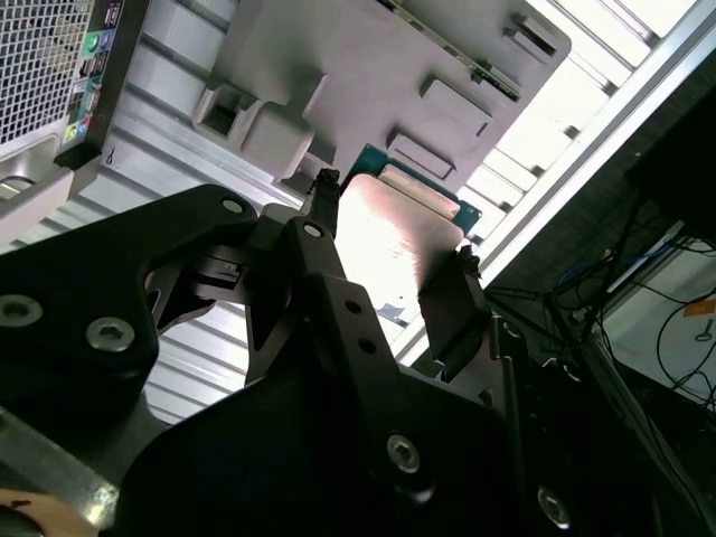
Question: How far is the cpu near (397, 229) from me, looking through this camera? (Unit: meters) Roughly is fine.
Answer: That's 0.14 m.

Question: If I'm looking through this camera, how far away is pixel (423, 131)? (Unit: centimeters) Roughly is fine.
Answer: About 35 cm from the camera.

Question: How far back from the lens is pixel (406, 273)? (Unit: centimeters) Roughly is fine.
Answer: Roughly 15 cm.

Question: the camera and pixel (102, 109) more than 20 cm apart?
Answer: yes

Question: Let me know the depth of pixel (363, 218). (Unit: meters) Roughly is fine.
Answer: Roughly 0.14 m.

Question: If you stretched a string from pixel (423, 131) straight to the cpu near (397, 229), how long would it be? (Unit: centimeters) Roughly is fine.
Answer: It comes to 24 cm.

